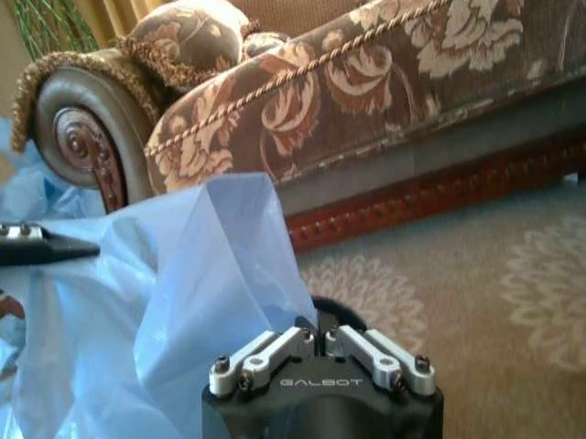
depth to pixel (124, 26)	88.7 in
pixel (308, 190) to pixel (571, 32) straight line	22.0 in
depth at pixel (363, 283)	31.0 in
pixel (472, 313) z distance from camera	24.2 in
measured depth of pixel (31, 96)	29.1 in
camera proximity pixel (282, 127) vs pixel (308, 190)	Pixel (282, 127)
